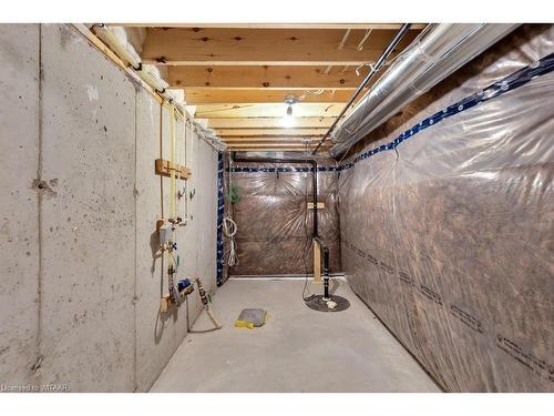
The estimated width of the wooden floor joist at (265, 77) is 23 cm.
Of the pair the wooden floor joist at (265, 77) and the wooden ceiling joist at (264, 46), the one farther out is the wooden floor joist.
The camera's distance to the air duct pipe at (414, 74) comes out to 236 cm.
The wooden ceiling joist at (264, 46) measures 28 cm across.
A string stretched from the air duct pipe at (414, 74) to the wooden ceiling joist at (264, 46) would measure 125 cm.
